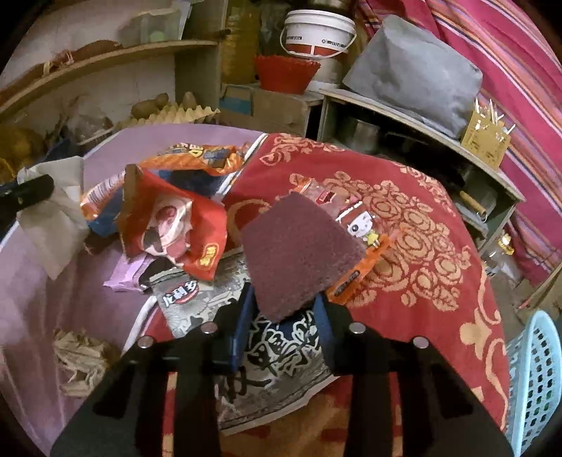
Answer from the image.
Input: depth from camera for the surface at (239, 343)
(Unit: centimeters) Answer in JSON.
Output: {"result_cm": 7.6}
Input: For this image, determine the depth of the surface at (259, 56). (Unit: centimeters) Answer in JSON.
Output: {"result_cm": 54.6}
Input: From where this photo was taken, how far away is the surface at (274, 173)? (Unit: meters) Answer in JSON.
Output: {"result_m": 0.261}
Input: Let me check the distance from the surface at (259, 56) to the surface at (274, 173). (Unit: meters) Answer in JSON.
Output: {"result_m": 0.588}
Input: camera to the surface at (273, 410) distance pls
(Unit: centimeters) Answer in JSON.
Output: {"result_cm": 8.4}
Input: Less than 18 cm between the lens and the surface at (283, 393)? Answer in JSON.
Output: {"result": true}
